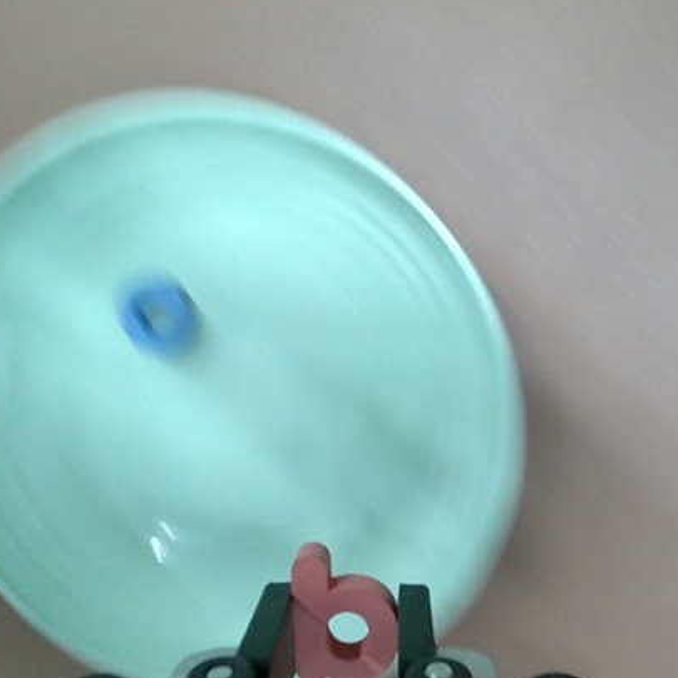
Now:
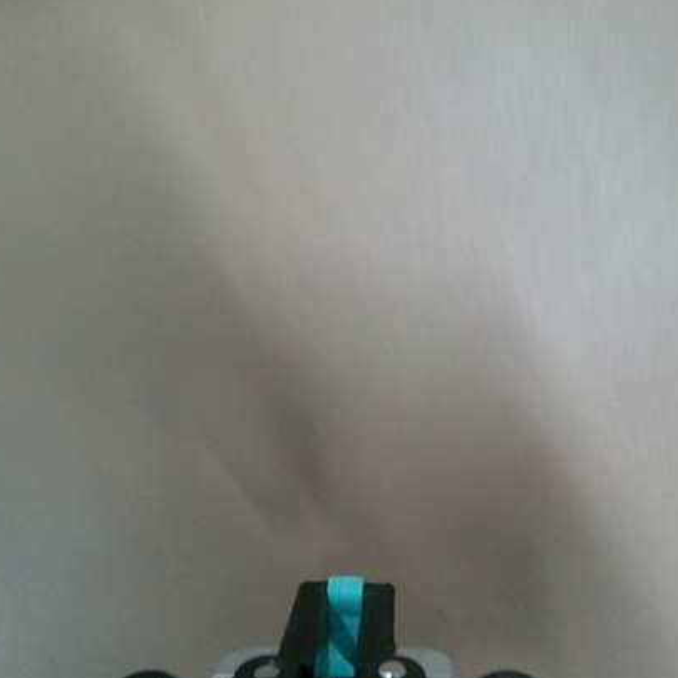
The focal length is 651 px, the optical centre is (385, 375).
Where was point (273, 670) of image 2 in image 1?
on the gripper
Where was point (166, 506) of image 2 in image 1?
out of view
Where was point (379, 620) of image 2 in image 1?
on the gripper
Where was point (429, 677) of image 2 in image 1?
on the gripper
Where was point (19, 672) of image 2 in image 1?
out of view
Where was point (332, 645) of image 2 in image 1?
on the gripper
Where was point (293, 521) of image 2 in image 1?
out of view
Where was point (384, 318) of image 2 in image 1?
out of view
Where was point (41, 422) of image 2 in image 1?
out of view
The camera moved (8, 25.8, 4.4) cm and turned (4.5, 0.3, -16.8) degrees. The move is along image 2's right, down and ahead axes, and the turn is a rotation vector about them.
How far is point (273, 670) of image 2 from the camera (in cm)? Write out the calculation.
Match in image 1: it moves with the camera, so can't triangulate
Depth ≈ 11.7 cm
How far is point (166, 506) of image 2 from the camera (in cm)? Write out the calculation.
Match in image 1: out of view, so can't triangulate
Depth ≈ 20.2 cm
